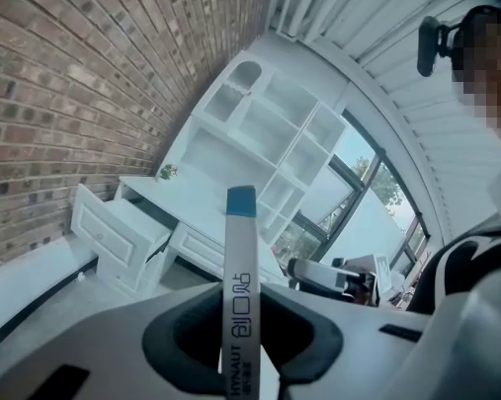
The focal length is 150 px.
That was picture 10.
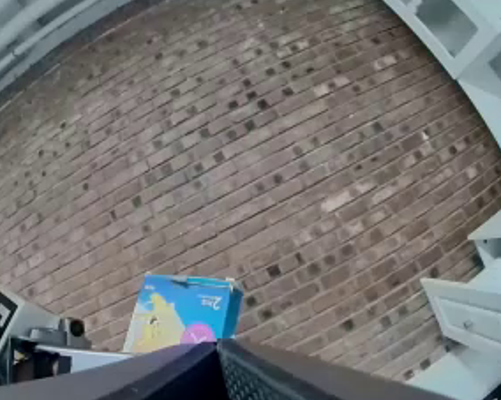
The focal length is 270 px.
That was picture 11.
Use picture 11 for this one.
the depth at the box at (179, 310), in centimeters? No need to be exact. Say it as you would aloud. nineteen centimetres
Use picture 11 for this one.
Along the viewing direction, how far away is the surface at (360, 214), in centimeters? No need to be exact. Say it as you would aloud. ninety-five centimetres
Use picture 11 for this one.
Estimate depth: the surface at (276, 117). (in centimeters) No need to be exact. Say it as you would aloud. one hundred three centimetres
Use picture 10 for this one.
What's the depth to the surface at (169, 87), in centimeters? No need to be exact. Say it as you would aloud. seventy centimetres
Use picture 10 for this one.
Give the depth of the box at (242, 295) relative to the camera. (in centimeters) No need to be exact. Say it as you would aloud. eight centimetres
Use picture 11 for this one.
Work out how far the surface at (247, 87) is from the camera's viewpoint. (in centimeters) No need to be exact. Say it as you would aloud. one hundred six centimetres
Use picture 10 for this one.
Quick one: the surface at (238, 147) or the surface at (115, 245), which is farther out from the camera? the surface at (238, 147)
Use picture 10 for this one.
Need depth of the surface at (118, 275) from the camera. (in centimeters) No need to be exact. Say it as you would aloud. forty-one centimetres
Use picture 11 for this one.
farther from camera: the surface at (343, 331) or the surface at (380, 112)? the surface at (380, 112)
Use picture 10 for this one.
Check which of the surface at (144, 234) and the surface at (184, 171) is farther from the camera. the surface at (184, 171)
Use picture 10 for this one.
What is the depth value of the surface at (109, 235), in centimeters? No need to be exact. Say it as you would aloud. thirty-eight centimetres
